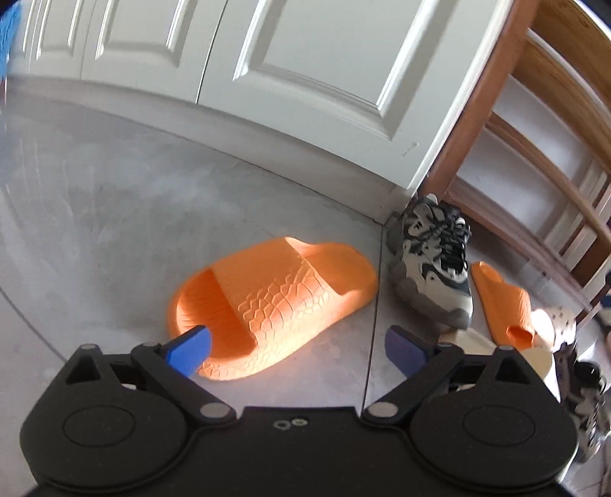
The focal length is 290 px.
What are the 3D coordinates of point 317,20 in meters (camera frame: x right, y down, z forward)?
(0.015, -0.323, 0.280)

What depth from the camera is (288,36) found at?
11.79 inches

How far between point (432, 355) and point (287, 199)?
0.351 meters

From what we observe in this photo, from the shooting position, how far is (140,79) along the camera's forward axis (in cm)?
36.8

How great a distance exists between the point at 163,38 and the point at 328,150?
34.8 centimetres

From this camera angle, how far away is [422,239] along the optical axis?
32.1 centimetres

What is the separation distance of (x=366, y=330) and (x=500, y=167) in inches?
25.17

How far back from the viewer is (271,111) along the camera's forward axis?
0.380 meters

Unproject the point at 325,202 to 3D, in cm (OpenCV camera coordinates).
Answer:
(2.9, -9.1, 44.4)

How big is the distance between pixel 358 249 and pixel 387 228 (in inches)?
3.73

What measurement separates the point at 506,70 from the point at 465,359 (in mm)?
477

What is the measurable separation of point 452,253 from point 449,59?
264 millimetres

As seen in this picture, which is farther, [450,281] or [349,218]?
[349,218]

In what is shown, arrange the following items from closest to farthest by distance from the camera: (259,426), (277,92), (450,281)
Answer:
(259,426) < (450,281) < (277,92)

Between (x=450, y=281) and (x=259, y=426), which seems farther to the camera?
(x=450, y=281)

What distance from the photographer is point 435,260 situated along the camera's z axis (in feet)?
0.963

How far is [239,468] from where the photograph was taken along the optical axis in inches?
1.66

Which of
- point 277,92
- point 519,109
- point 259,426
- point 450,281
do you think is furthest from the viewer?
point 519,109

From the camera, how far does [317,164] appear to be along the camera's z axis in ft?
1.407

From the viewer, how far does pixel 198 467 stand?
0.041m

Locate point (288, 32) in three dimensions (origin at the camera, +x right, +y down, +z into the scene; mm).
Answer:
(-26, -312, 296)

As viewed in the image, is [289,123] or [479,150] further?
[479,150]

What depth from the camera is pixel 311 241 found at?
0.360 meters
